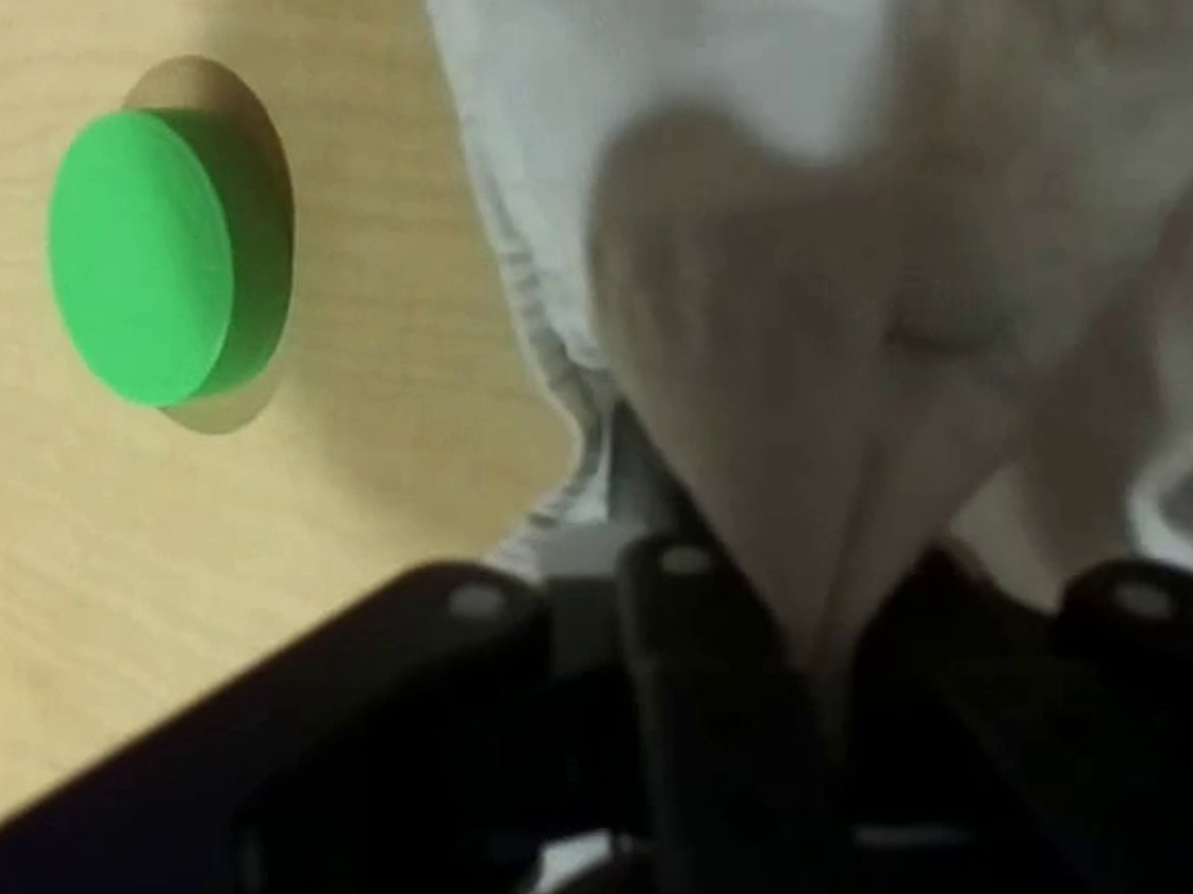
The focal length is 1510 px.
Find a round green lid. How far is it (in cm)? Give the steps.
Pixel: (172, 250)
Edge pixels: (168, 112), (168, 404)
Apparent size = 404 - 112 = 292 px
Real size ~ 6.7 cm
Distance from the camera = focal length * real size / apparent size = 1510 * 6.7 / 292 = 34.6 cm
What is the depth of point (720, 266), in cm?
12.8
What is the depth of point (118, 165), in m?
0.350
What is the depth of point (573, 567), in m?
0.135
